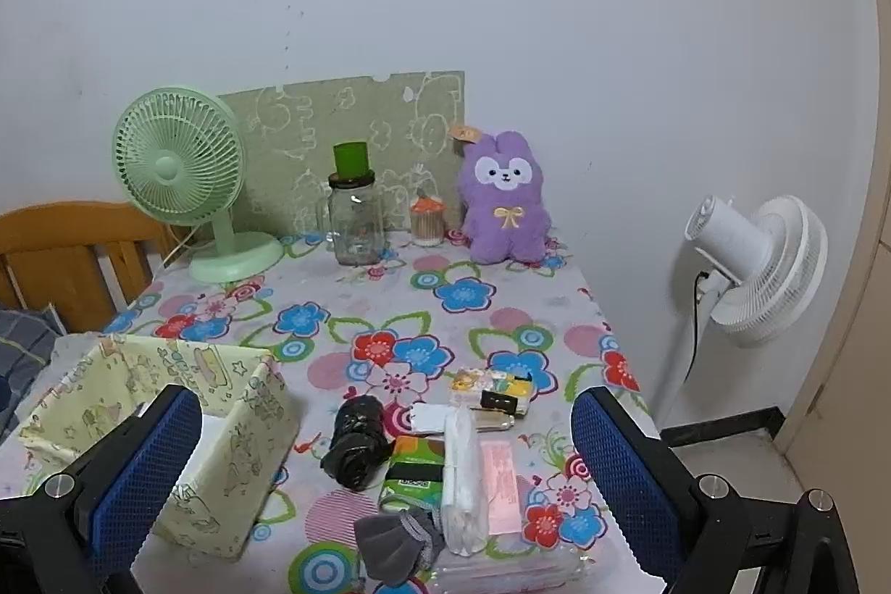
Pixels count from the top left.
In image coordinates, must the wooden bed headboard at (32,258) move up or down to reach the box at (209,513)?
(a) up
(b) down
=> b
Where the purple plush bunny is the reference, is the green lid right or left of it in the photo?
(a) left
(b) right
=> a
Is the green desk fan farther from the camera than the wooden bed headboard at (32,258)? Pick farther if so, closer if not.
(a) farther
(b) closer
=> b
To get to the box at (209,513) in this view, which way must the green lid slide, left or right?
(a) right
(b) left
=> b
